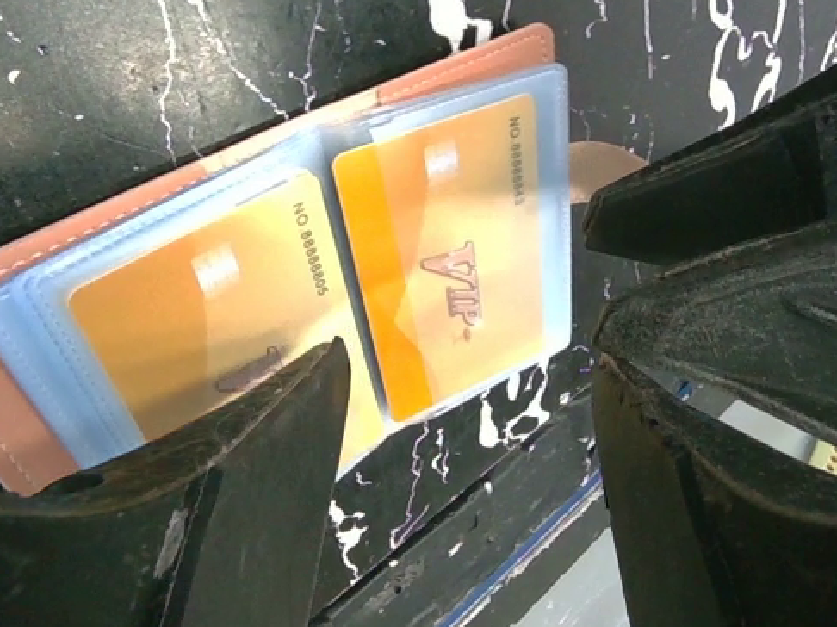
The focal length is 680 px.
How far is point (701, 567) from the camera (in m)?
0.075
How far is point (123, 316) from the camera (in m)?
0.125
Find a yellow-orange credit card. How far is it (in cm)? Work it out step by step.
Location: (190, 322)
Opposite edges: (132, 416), (348, 305)
Span in the image = √((348 − 132)² + (416 − 305)²) = 243 px
Real span ≈ 5.2 cm
Distance = focal length × real span ÷ span in the image = 680 × 5.2 ÷ 243 = 14.6 cm
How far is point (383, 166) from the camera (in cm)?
15.3
